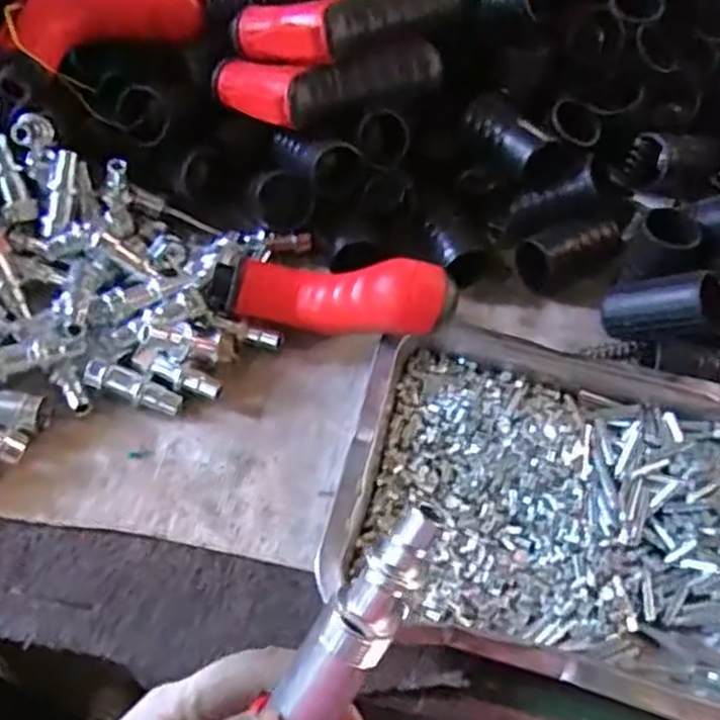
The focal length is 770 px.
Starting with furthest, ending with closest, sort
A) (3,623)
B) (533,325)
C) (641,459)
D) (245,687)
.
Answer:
(533,325) > (641,459) > (3,623) > (245,687)

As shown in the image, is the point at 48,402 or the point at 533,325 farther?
the point at 533,325

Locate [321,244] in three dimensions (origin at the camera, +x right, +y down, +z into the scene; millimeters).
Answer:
(-25, -74, 492)

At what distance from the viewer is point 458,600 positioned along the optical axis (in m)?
0.358

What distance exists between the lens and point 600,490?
393 mm

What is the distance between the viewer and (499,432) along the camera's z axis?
1.343ft

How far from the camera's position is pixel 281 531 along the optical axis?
38.7cm

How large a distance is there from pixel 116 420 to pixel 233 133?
0.211 metres

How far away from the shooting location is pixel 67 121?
480mm

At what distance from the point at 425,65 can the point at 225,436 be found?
257mm

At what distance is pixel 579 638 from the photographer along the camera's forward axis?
355mm

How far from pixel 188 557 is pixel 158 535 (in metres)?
0.019

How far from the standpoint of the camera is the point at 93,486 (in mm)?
389

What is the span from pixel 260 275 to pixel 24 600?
20.2 centimetres

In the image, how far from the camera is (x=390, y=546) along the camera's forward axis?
0.238 metres

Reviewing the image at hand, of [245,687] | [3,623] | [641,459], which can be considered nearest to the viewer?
[245,687]

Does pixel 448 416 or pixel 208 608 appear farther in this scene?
pixel 448 416

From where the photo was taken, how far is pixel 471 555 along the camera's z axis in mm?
374

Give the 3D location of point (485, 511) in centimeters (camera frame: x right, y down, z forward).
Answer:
(6.4, 7.7, 39.1)

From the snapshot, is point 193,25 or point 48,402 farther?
point 193,25

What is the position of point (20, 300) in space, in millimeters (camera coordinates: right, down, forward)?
(-198, -34, 447)

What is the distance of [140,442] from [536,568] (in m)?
0.215

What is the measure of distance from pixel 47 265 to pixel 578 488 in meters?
0.333
